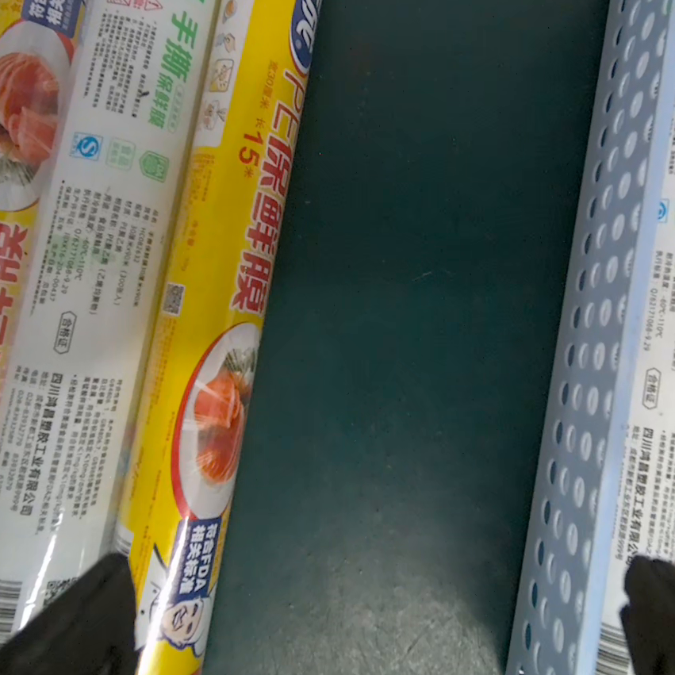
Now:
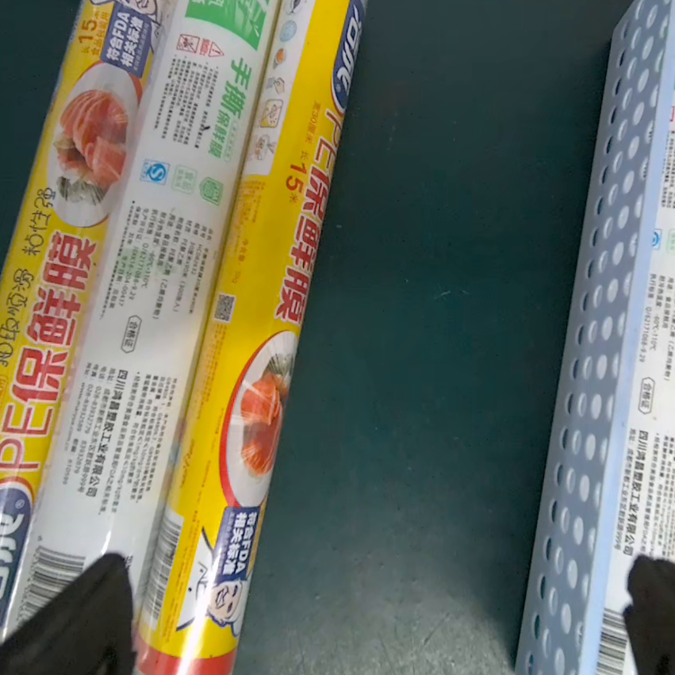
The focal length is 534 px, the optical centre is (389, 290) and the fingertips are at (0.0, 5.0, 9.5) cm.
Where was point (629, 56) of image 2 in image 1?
out of view
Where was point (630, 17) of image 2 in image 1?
out of view
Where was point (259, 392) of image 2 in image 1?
[215, 392]
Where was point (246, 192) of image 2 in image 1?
[195, 167]
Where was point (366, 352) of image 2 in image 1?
[338, 342]
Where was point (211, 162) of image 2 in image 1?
[152, 133]
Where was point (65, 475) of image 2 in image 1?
out of view
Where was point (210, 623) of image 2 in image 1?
[166, 646]
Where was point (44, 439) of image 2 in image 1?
out of view
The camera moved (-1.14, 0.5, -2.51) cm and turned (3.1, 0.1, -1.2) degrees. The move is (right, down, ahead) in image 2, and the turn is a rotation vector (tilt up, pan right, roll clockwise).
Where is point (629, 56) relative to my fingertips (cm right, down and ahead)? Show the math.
In image 1: out of view, so can't triangulate
Depth ≈ 24.0 cm
Right of the camera ≈ 10.8 cm
Down from the camera ≈ -9.9 cm
From the fingertips = (right, down, depth) − fingertips = (10.8, -9.9, 24.0) − (0.0, 5.0, 9.5) = (10.8, -14.9, 14.5) cm
Would the fingertips close on that exact spot? no
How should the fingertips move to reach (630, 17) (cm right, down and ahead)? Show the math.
In image 1: out of view, so can't triangulate
Depth ≈ 25.5 cm
Right of the camera ≈ 11.5 cm
Down from the camera ≈ -12.3 cm
From the fingertips = (right, down, depth) − fingertips = (11.5, -12.3, 25.5) − (0.0, 5.0, 9.5) = (11.5, -17.3, 16.0) cm
Would the fingertips close on that exact spot? no
